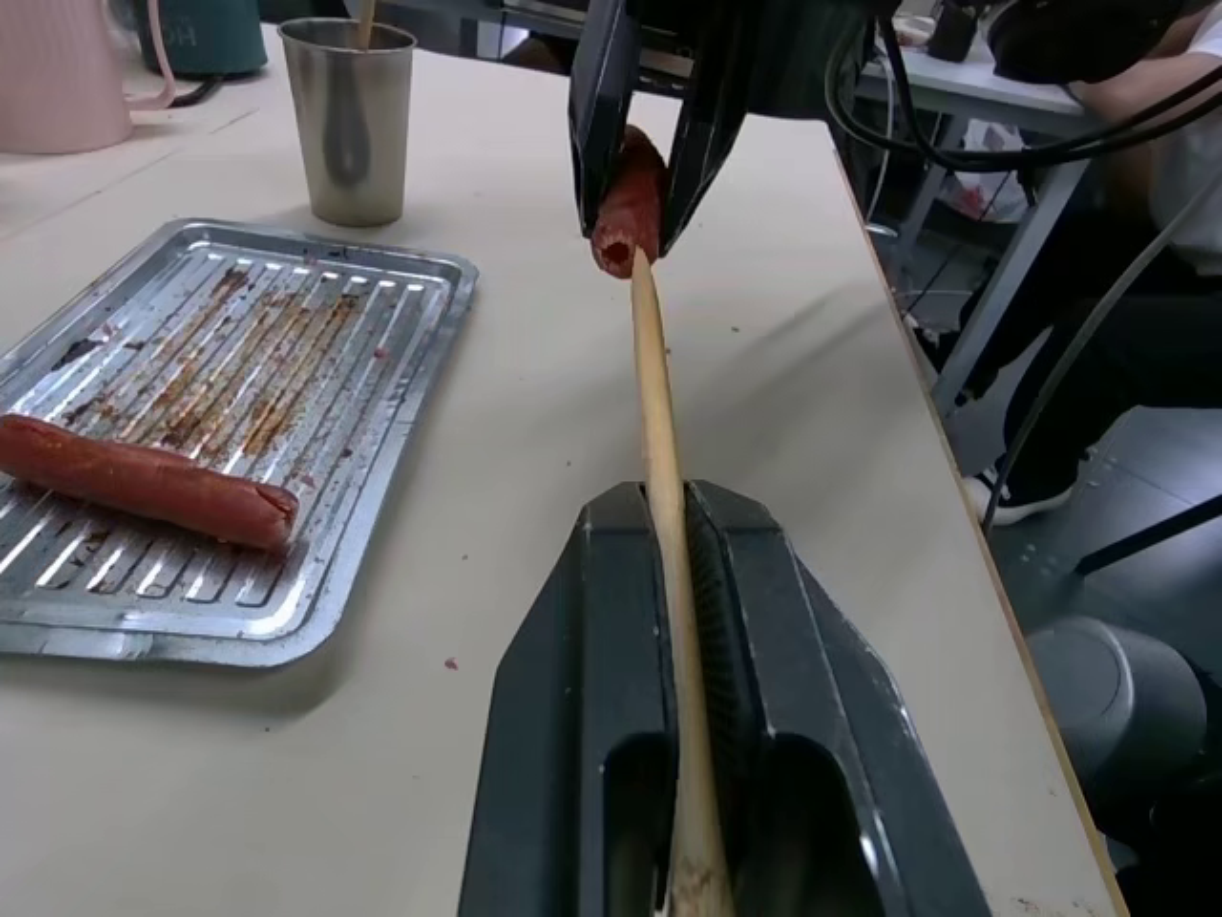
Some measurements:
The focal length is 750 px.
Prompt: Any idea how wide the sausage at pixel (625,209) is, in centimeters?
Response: 1.3

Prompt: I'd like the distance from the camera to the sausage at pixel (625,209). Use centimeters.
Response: 16.1

